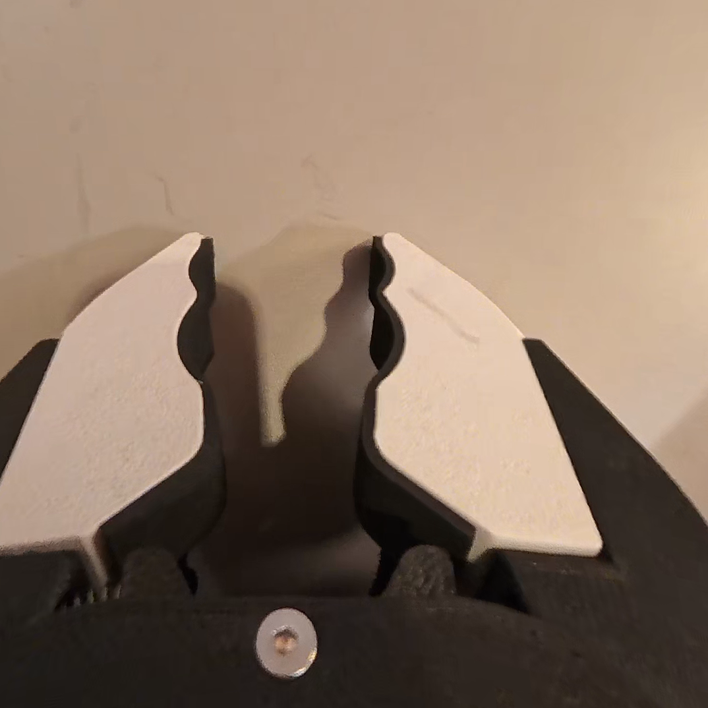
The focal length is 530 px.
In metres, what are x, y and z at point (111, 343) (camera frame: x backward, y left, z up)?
(-0.089, 0.042, 0.002)

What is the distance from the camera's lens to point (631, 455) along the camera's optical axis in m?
0.080

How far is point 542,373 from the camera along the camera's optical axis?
0.091 m

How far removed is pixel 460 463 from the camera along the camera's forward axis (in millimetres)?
76

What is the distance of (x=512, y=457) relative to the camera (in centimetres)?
7.8

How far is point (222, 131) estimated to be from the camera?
14.2 centimetres

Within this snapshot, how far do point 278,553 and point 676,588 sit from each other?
96 millimetres

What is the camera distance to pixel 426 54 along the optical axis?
0.149 meters

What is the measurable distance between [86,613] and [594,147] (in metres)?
0.162

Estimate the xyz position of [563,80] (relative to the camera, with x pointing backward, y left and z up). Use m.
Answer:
(-0.153, -0.061, 0.081)

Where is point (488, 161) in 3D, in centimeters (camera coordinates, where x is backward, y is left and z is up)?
(-15.0, -3.8, 5.6)

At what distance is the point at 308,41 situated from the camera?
0.146 meters

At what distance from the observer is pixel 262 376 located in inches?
5.59

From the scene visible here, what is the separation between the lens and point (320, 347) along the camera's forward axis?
0.472ft
